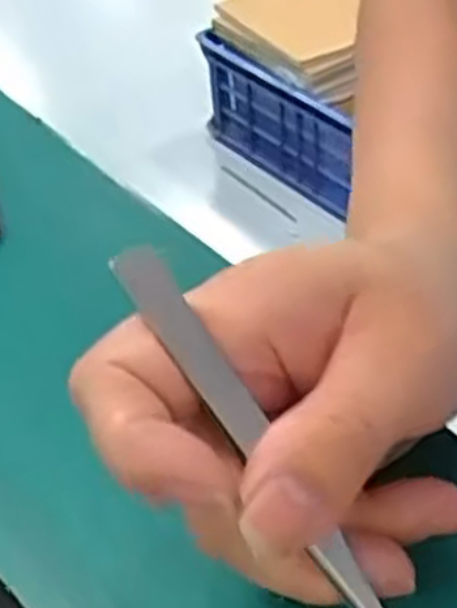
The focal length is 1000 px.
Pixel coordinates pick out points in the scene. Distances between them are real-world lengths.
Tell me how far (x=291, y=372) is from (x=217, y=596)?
0.217 feet

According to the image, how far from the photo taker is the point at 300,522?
201mm

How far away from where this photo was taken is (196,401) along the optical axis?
21.7 cm

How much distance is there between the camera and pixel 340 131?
1607mm

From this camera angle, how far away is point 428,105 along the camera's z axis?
1.097ft

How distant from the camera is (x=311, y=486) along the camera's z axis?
0.201 m

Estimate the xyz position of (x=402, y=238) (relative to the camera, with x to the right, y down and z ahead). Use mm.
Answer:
(44, -16, 253)

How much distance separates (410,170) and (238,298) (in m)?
0.104

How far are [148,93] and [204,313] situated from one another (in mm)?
1952

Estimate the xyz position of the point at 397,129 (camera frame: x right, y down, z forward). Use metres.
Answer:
(0.054, -0.055, 0.326)

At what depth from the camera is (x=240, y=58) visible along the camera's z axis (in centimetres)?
168.5

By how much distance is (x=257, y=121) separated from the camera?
171.9 cm

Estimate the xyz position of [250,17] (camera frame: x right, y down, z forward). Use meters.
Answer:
(0.034, -0.435, 1.584)

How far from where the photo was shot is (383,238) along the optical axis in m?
0.253

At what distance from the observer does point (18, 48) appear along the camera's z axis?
6.264 ft
